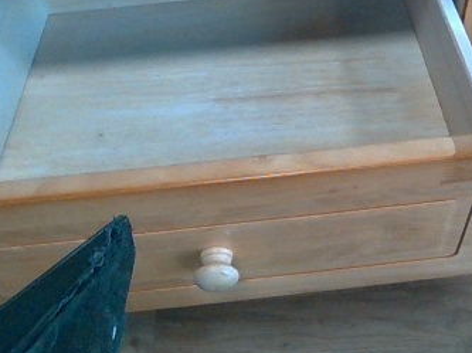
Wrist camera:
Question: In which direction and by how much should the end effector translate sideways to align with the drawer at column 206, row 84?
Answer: Left: 9.4 centimeters.

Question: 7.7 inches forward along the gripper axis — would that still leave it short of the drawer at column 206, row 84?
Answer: Yes.

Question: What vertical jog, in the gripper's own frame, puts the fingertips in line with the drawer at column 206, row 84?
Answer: Down: 15.2 centimeters.

